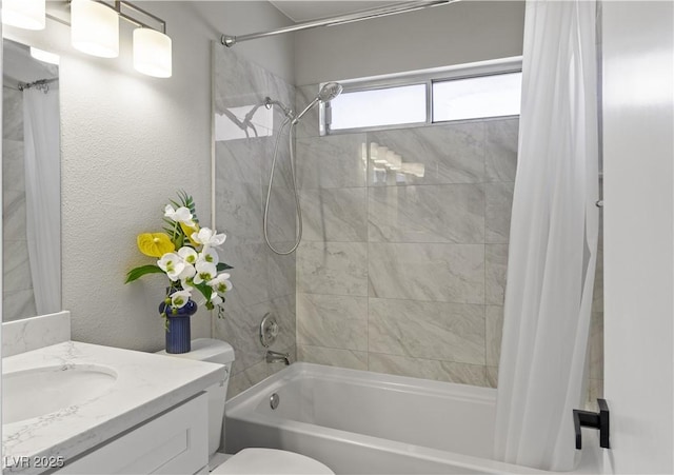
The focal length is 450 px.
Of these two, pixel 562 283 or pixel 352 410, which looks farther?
pixel 352 410

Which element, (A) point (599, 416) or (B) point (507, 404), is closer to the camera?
(A) point (599, 416)

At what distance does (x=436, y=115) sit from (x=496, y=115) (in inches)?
12.9

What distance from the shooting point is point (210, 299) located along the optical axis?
1.62 meters

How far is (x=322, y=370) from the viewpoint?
8.81 ft

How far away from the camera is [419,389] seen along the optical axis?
8.04 ft

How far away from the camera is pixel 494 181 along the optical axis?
7.77 feet

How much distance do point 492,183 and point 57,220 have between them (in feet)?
6.41

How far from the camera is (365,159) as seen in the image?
2641 mm

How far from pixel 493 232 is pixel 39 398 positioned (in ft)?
6.72

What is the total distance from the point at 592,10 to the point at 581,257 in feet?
2.91

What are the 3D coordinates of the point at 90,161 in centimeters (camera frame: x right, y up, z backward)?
(-82, 25, -152)

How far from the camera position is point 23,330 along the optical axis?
50.3 inches

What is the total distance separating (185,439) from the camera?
40.7 inches

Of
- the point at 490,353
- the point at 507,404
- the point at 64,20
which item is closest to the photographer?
the point at 64,20

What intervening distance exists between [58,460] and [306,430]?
4.21 feet

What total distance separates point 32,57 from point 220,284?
90 cm

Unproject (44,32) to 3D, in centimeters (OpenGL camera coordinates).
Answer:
(-88, 62, -137)

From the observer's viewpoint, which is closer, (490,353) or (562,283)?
(562,283)

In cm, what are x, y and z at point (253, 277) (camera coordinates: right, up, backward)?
(-44, -21, -239)

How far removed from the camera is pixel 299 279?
9.27 ft

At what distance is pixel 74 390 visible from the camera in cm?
111

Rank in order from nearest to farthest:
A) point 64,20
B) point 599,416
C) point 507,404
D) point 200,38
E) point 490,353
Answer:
point 599,416 < point 64,20 < point 507,404 < point 200,38 < point 490,353
